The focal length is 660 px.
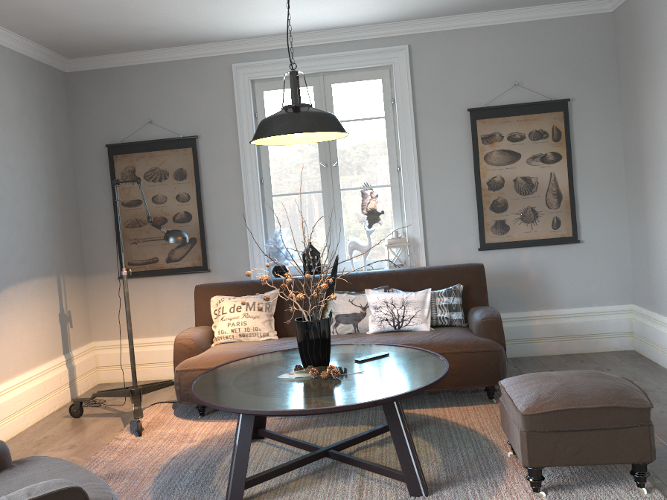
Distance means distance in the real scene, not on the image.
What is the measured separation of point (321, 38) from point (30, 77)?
7.41 feet

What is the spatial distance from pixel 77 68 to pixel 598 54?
4234mm

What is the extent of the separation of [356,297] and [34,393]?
235 cm

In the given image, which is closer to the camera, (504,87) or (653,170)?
(653,170)

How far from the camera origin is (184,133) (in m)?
5.45

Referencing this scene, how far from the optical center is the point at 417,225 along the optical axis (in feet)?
17.5

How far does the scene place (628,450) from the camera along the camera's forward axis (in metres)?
2.76

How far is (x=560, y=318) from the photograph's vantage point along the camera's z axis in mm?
5305

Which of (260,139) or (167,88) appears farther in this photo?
(167,88)

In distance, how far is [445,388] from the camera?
4081 millimetres

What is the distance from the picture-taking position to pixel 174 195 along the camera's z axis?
5.45 m

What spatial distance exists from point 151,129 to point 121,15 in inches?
47.6

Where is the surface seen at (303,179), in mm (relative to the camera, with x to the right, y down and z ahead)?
(-250, -583, 5447)

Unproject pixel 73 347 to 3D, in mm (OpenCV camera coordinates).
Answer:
(-2092, 786, 5289)

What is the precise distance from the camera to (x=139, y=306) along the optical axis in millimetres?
5575

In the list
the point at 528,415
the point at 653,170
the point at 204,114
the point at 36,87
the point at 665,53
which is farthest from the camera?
the point at 204,114

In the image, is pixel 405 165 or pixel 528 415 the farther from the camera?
pixel 405 165

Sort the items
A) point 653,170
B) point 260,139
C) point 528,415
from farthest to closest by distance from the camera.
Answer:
point 653,170 → point 260,139 → point 528,415

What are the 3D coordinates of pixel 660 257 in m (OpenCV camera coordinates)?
(2.30, 0.05, 4.69)

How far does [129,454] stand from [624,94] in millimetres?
4325

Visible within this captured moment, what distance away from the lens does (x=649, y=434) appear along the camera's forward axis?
108 inches

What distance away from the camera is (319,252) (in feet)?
17.4

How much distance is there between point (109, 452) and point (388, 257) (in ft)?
8.20
